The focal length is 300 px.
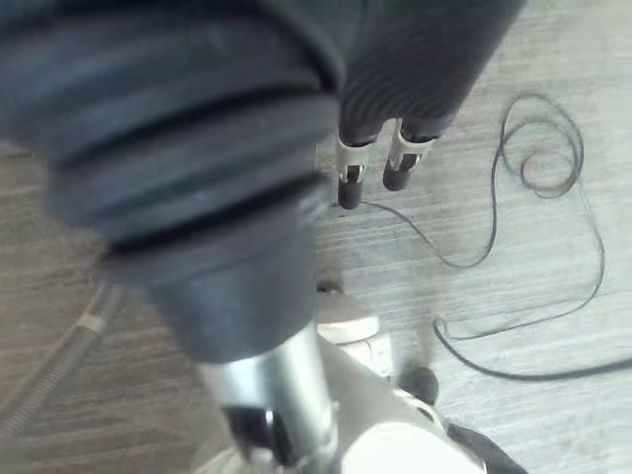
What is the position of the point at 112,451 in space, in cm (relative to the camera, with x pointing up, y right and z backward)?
(-38.6, -37.7, -56.3)

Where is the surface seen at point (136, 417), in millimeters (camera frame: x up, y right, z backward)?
(-321, -331, -568)

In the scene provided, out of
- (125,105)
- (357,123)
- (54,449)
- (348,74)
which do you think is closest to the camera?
(125,105)

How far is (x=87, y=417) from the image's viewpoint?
56.1 cm

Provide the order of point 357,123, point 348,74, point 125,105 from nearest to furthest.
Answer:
point 125,105 → point 348,74 → point 357,123

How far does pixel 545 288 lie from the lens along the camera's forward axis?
0.638m

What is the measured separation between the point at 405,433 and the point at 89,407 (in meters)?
0.666

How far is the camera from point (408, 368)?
61.2cm

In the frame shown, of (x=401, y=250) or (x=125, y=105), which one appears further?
(x=401, y=250)

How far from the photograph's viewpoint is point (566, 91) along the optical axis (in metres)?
0.656

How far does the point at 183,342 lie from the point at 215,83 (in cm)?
5.5

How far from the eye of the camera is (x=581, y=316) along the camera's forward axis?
0.643m

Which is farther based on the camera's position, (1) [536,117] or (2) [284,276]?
(1) [536,117]

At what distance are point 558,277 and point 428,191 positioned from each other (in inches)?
13.40

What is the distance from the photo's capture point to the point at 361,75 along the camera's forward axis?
7.6cm

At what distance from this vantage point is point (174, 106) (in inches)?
1.80

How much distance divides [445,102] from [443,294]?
23.65 inches

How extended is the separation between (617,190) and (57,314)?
119.4cm

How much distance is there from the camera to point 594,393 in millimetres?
642

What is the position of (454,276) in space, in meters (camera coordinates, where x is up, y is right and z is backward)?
(-0.058, 0.303, -0.624)

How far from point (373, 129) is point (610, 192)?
0.836 m

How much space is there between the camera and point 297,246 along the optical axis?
0.202ft

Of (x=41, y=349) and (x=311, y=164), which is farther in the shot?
(x=41, y=349)
